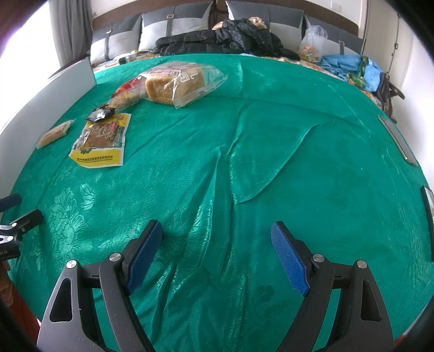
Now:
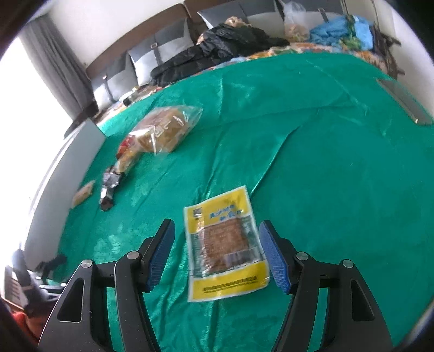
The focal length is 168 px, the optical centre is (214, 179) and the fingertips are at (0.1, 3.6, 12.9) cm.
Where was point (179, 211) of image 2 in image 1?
[191, 165]
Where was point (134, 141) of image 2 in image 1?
[142, 84]
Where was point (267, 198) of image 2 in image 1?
[296, 174]
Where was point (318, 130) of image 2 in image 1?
[334, 133]
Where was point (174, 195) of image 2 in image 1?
[184, 148]
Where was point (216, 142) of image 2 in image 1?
[239, 111]
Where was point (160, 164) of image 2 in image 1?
[166, 116]
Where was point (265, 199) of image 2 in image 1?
[295, 174]
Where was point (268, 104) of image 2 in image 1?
[288, 96]
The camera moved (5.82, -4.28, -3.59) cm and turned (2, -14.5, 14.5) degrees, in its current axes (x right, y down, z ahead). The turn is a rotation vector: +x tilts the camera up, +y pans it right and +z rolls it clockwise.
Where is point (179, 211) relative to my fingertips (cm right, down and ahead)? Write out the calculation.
In image 1: (191, 165)
Lens distortion: small
With the camera's turn undone = (191, 165) rotated by (-2, 14.5, -14.5) degrees = (231, 172)
Disparity in x = 231 - 179 = 52 px
Pixels from centre = 231 - 214 = 17 px
Depth = (focal length * move right - pixels from centre * move ahead) / disparity = (168 * 5.82 - 17 * (-3.59)) / 52 = (977.76 - (-61.03)) / 52 = 1038.79 / 52 = 20.0 cm
Right of the camera ~ -4.4 cm
Down from the camera ~ 3.9 cm
Offset = (right, down, depth) - fingertips = (-4.4, 3.9, 20.0) - (0.1, 3.6, 12.9) = (-4.5, 0.3, 7.1) cm
Would the fingertips close on that exact spot? no
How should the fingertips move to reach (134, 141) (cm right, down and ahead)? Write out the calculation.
In image 1: (142, 84)
Lens distortion: too large to triangulate
Estimated depth ~ 27.7 cm
Right of the camera ~ -14.7 cm
Down from the camera ~ -7.0 cm
Offset = (right, down, depth) - fingertips = (-14.7, -7.0, 27.7) - (0.1, 3.6, 12.9) = (-14.8, -10.6, 14.8) cm
Would the fingertips close on that exact spot? no
